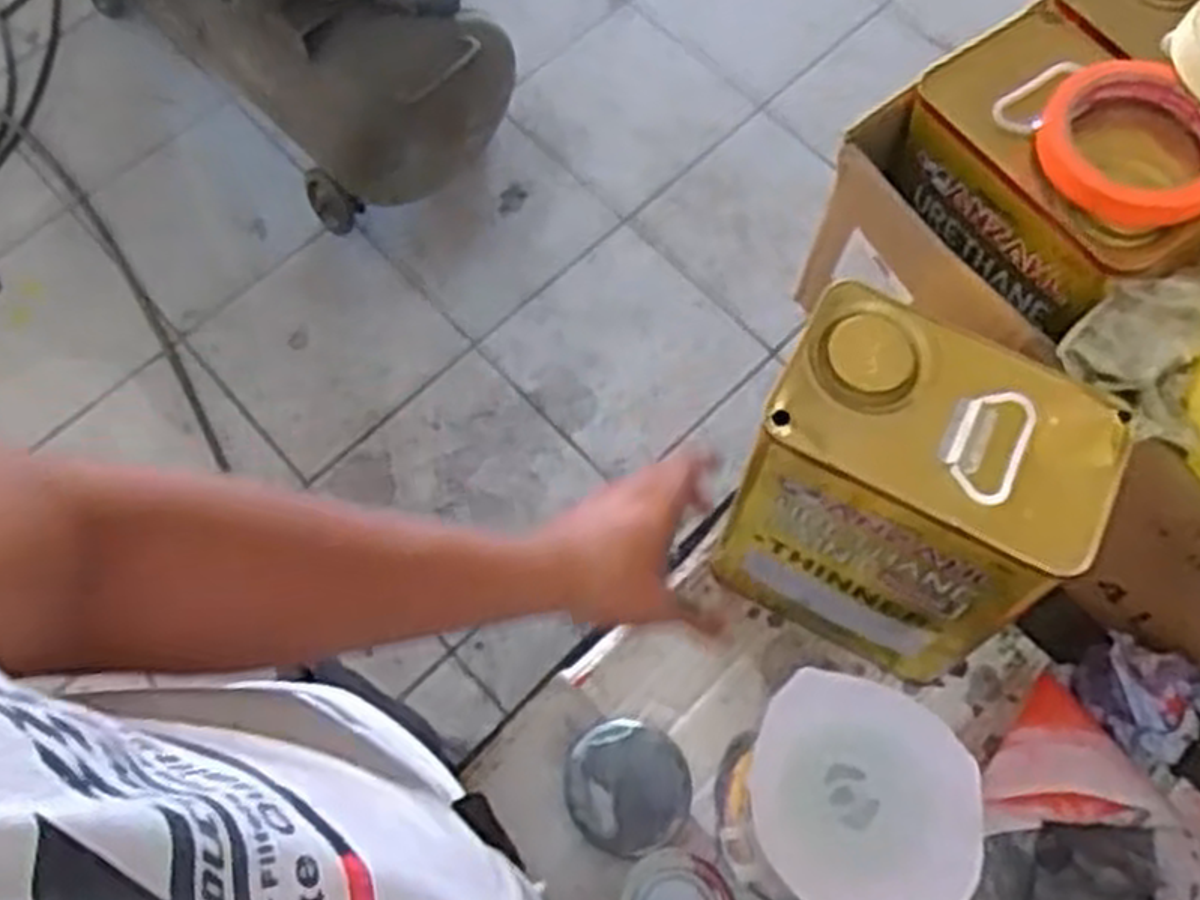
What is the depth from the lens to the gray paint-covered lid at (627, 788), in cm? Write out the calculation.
Edges: (625, 717), (625, 860)
True size across the view ~ 9.1 cm
Apparent size = 860 - 717 = 143 px
Focal length ~ 1140 px
Distance = focal length * true size / apparent size = 1140 * 9.1 / 143 = 72.5 cm
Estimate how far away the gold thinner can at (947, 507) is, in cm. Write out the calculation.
Edges: (762, 410), (1098, 555)
True size across the view ~ 21.2 cm
Apparent size = sqrt((1098 - 762)**2 + (555 - 410)**2) = 366 px
Distance = focal length * true size / apparent size = 1140 * 21.2 / 366 = 66.0 cm
